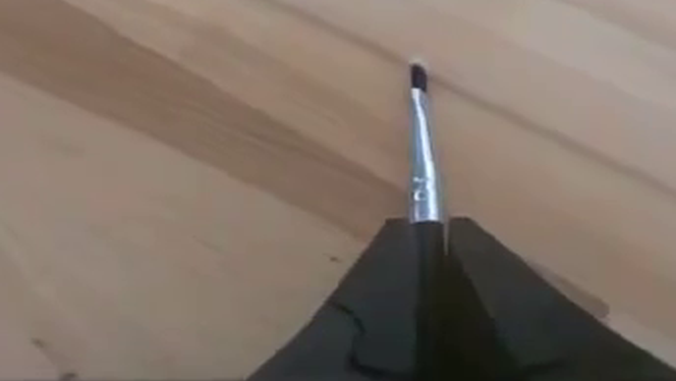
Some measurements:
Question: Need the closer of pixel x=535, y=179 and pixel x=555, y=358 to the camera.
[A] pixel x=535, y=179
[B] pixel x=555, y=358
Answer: [B]

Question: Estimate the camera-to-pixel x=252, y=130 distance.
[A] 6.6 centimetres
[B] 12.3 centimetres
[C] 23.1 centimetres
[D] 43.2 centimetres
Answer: [B]

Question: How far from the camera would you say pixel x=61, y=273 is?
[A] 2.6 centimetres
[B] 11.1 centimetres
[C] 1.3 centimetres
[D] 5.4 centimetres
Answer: [B]

